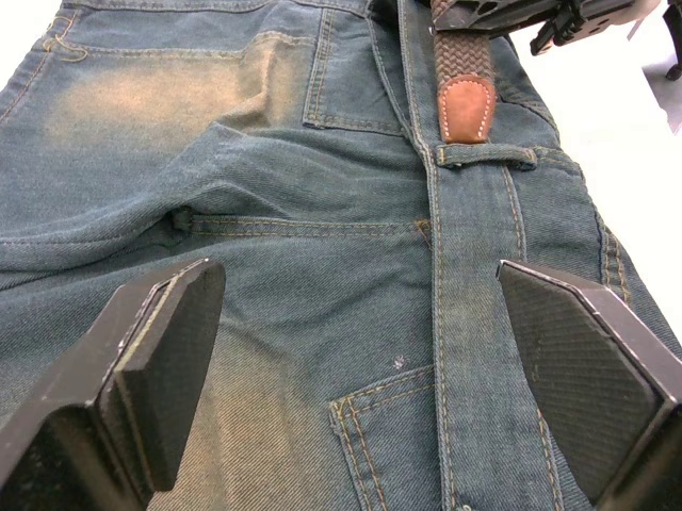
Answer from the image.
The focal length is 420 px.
Prompt: What's the actual width across the brown woven braided belt near column 465, row 75? Tell me briefly.
Response: 2.9 cm

Prompt: I'd like the real length of the brown woven braided belt near column 465, row 75, please. Tell me briefly.
Response: 5.8 cm.

Prompt: For this image, determine the depth of the brown woven braided belt near column 465, row 75. Answer in a sentence.
Response: It's about 22.6 cm away.

Prompt: how far is it the brown woven braided belt near column 465, row 75 to the blue denim shorts near column 254, row 135
Tell me briefly.
Response: Approximately 12.4 cm.

